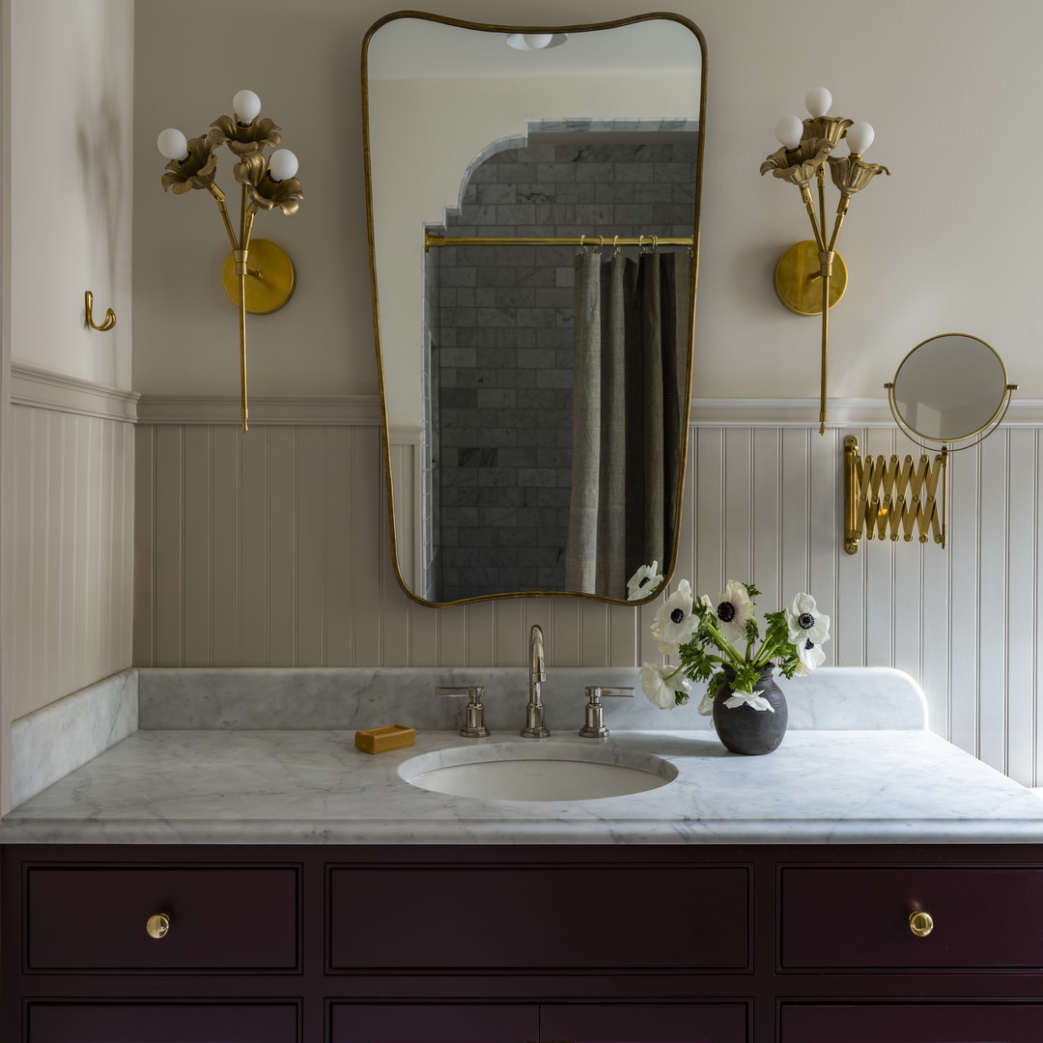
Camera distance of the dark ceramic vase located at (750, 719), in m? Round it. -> Somewhere near 2.31 m.
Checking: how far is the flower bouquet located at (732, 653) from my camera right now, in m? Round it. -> 2.34 m from the camera.
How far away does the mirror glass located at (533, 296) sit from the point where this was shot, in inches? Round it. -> The camera is 97 in from the mirror glass located at (533, 296).
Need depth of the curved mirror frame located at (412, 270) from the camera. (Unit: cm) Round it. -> Somewhere near 247 cm.
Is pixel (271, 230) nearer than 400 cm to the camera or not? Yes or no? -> Yes
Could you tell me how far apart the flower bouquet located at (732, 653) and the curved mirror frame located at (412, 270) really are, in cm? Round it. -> That's roughly 83 cm.
